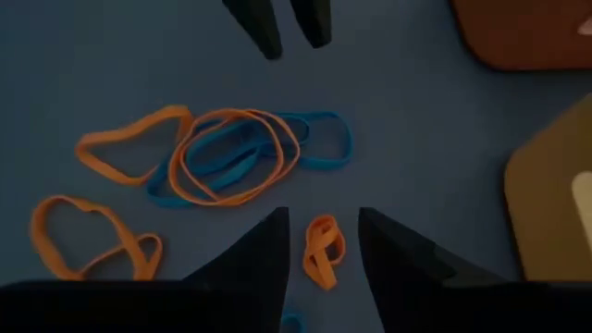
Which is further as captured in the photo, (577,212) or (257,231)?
(577,212)

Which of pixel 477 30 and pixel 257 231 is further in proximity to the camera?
pixel 477 30

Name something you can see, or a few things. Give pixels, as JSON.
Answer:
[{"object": "small twisted orange band", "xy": [323, 252]}]

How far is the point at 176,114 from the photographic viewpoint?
168mm

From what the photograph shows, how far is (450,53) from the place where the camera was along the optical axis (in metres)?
0.223

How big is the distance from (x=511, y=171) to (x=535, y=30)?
8.5cm

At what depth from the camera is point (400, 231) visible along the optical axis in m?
0.083

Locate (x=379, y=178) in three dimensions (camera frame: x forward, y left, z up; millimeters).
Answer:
(187, -50, -6)

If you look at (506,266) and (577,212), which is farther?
(506,266)

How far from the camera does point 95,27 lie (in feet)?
0.668

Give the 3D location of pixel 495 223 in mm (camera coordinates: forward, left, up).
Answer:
(184, -122, -34)

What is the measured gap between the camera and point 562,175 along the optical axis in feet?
0.461

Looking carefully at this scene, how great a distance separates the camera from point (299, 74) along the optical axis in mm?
206

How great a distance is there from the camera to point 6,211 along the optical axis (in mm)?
163

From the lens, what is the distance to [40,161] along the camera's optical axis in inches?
6.80

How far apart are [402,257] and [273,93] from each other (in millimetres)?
152

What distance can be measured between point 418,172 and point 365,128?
4.4cm

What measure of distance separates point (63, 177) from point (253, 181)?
109mm
